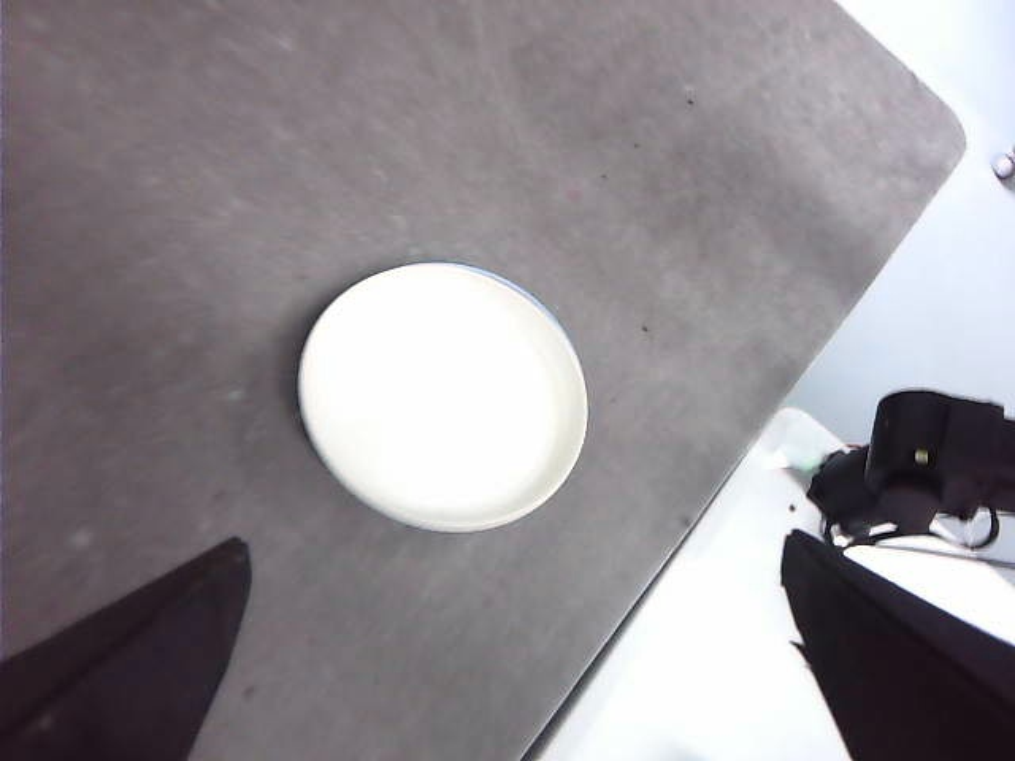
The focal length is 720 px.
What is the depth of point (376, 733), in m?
0.438
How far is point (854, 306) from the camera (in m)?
0.673
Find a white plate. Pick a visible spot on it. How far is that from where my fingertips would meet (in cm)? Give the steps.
Where the fingertips would meet: pixel (525, 554), depth ≈ 12.3 cm
White plate: pixel (446, 403), depth ≈ 51.7 cm
Ahead = object depth − fingertip depth = 51.7 − 12.3 = 39.4 cm
Right of the fingertips ≈ -5.4 cm
Down from the fingertips ≈ -1.4 cm
Distance = √(ahead² + right² + down²) = √(39.4² + (-5.4)² + (-1.4)²) = 39.8 cm
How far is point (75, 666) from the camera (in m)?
0.082
